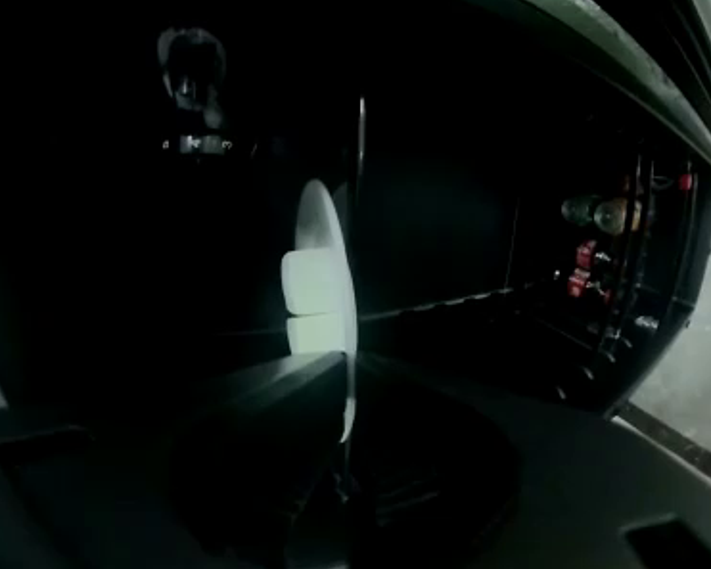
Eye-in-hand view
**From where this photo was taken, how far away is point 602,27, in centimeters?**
7.8 cm

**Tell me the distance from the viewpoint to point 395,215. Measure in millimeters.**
402 mm

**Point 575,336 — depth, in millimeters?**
414 mm

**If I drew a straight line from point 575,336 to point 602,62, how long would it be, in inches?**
17.6 in

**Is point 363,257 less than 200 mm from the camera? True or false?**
False

